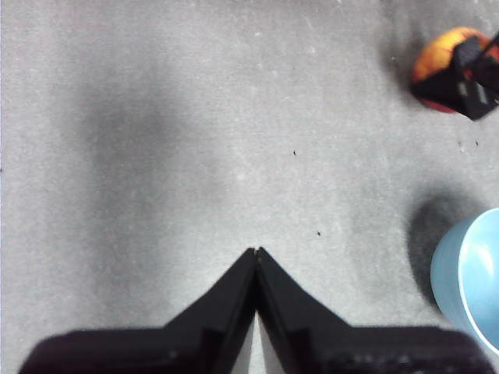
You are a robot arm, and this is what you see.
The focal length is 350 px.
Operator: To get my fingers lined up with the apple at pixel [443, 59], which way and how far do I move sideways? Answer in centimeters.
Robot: 16.7 cm right or so.
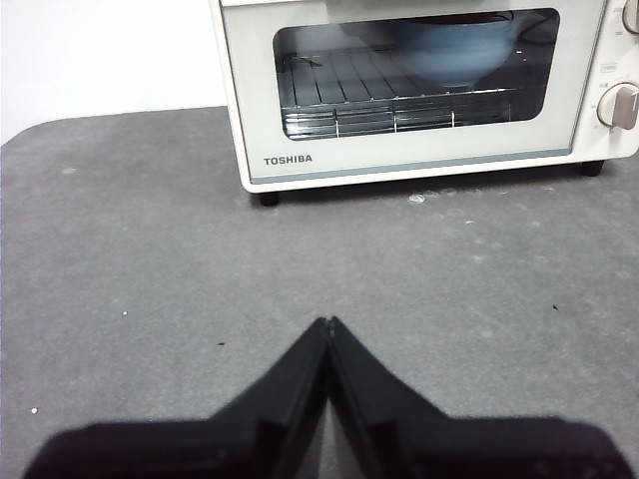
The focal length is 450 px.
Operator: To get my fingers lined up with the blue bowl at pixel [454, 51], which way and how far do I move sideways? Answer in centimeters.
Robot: 9.9 cm right or so.
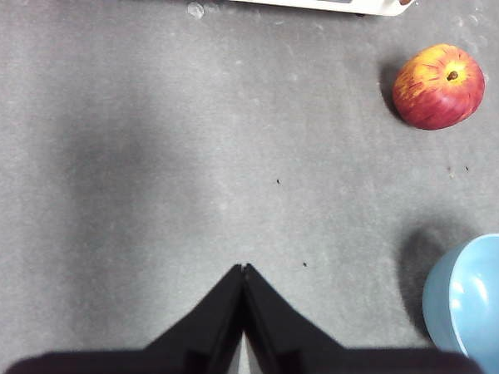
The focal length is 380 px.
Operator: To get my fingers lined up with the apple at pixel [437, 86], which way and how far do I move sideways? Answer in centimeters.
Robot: 17.1 cm right or so.
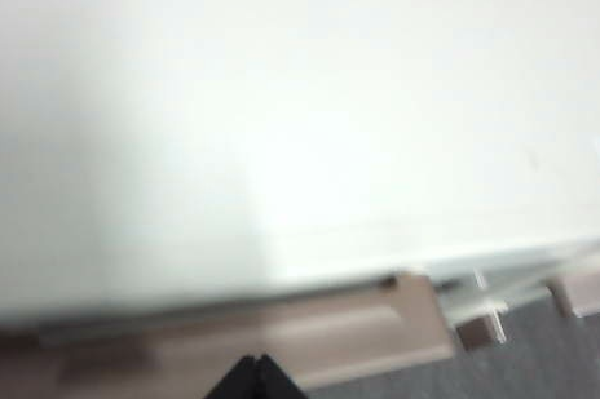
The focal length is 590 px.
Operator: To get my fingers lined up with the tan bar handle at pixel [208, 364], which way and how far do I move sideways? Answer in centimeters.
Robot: 1.4 cm left or so.
